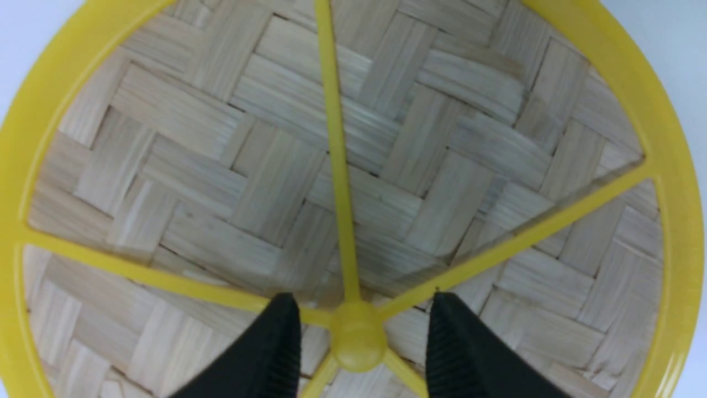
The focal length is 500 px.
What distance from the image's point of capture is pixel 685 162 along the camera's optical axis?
150 millimetres

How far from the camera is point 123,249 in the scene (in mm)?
138

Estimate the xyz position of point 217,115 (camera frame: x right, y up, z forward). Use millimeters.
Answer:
(-37, 24, 133)

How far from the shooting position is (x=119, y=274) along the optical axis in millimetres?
139

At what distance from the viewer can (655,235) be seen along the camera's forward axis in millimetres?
151

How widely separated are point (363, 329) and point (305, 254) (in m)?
0.026

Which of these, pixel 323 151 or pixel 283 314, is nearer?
pixel 283 314

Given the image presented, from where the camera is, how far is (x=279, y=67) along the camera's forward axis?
0.132m

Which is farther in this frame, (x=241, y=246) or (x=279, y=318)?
(x=241, y=246)

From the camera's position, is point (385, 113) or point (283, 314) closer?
point (283, 314)

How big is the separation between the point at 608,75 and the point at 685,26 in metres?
0.032

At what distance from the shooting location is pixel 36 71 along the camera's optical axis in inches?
5.38

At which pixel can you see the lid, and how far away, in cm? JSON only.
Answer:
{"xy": [442, 139], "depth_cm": 13.4}

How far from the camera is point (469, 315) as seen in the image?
0.339 feet

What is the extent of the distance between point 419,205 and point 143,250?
76 millimetres

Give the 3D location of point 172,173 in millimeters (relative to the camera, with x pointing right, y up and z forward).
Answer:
(-50, 9, 135)

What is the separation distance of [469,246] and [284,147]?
0.187 ft

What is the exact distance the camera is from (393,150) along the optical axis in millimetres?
133
